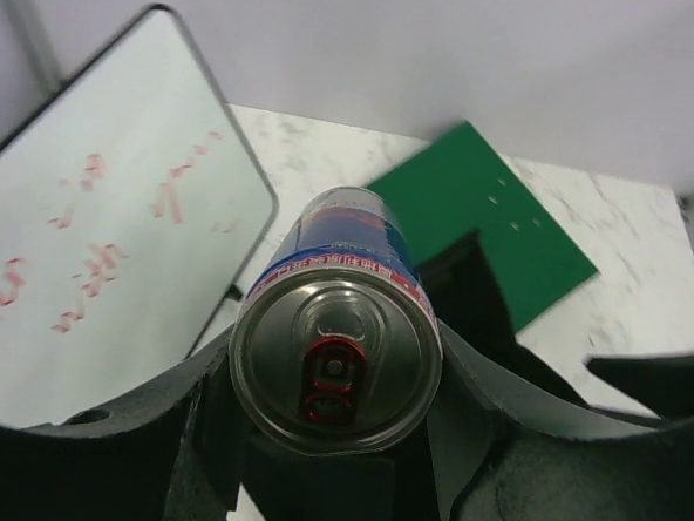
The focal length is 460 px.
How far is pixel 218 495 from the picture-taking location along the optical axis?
91 millimetres

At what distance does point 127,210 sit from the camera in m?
0.438

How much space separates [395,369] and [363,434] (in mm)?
19

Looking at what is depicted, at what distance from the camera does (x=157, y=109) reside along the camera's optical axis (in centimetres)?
44.9

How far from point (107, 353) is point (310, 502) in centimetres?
26.7

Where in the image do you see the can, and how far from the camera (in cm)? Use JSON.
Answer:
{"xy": [348, 239], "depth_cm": 12.0}

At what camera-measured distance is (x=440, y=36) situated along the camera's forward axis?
24.64 inches

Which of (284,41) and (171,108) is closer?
(171,108)

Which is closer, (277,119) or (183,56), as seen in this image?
(183,56)

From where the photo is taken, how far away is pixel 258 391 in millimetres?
111

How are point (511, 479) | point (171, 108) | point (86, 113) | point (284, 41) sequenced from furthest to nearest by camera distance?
point (284, 41), point (171, 108), point (86, 113), point (511, 479)

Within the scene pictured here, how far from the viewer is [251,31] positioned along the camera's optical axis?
62.2 centimetres

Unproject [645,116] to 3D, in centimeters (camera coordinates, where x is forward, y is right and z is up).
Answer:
(75.7, 49.2, 23.7)

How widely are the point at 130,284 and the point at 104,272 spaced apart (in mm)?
32

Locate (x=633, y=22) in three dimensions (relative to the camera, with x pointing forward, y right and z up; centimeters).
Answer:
(60.4, 37.6, 31.1)

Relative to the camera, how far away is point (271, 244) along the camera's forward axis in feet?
2.162

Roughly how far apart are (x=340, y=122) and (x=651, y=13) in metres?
0.450

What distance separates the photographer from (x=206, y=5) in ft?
1.926
